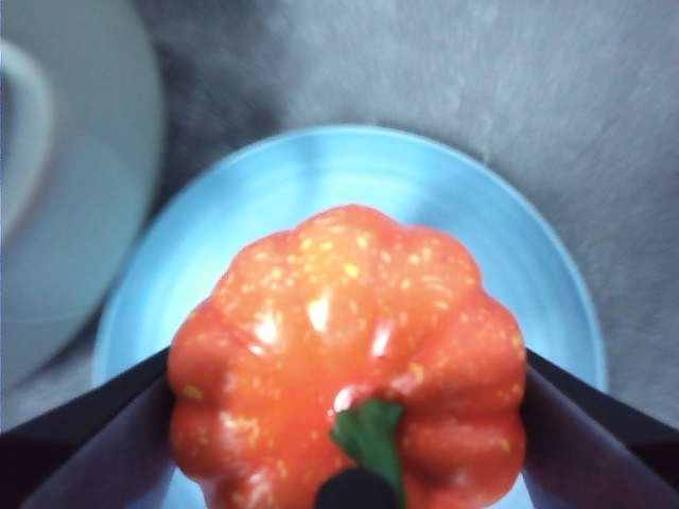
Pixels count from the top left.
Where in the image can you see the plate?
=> [350, 171]
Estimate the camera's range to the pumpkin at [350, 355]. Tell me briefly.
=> The pumpkin at [350, 355] has a depth from the camera of 9.0 centimetres.
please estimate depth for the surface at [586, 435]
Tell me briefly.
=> From where the picture was taken, the surface at [586, 435] is about 9.0 centimetres away.
